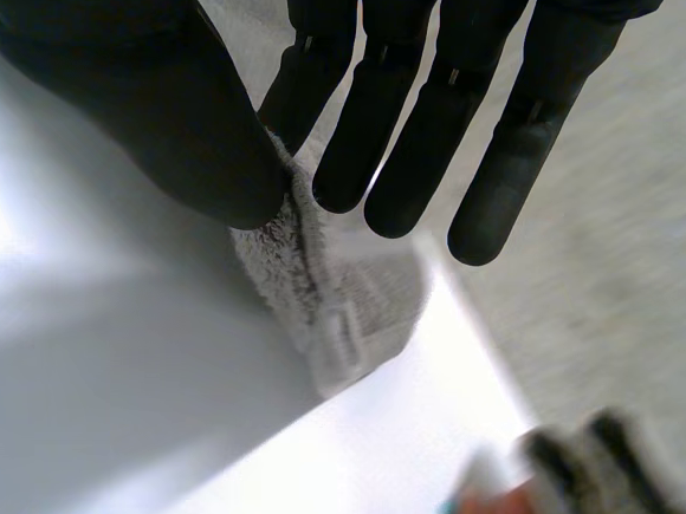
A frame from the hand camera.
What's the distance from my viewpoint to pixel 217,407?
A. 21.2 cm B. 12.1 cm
A
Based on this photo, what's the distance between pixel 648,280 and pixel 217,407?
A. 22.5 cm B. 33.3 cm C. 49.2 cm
C
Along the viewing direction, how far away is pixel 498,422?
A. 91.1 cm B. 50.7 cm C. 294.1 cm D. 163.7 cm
B
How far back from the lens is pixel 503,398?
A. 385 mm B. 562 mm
B
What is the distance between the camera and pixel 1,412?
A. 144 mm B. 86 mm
A
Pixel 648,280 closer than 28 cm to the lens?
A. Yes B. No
B
